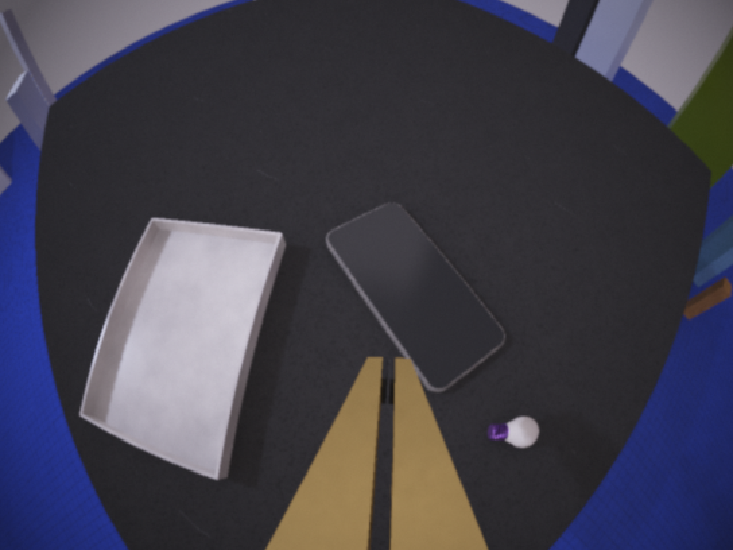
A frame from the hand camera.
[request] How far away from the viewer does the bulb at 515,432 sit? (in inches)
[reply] roughly 7.6 in
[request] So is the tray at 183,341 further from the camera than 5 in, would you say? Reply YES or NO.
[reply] YES
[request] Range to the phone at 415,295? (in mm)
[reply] roughly 252 mm
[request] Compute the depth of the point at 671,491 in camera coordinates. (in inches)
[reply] roughly 28.0 in
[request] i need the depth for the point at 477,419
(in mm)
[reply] roughly 215 mm
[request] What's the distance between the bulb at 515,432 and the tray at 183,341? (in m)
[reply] roughly 0.260 m
